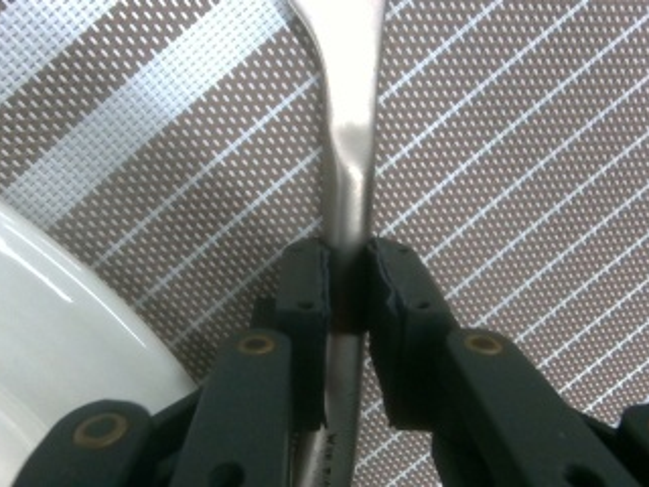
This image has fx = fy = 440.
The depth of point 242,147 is 99mm.
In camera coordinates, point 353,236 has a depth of 88mm.
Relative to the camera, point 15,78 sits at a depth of 86mm.
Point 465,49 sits 103mm from the camera.
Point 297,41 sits 95mm from the camera.
